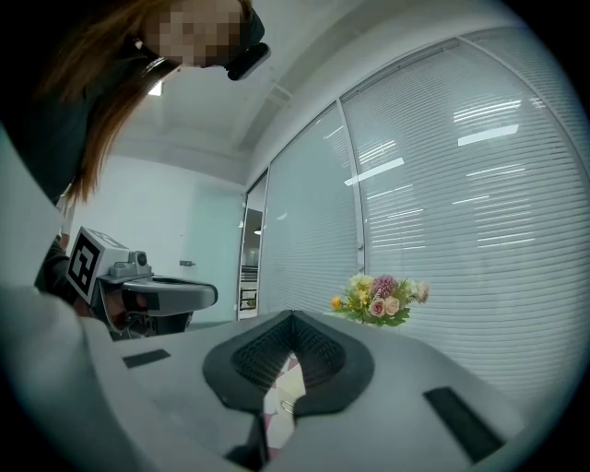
Quick one: depth of the surface at column 212, row 120? (in m)
approx. 1.83 meters
Can you tell how far the surface at column 197, row 177 is from the camera? (in m)
approx. 1.94 meters
What is the distance between the camera and the surface at column 183, row 266? (in m)
approx. 1.68 meters
depth from camera for the surface at column 347, row 262
(in m)
approx. 0.65 meters
How far is the surface at column 235, row 252 from me, looking through this camera? (in m)
approx. 2.17 meters
Which object lies further away from the lens, the surface at column 256, row 158 or the surface at column 174, row 271?
the surface at column 256, row 158
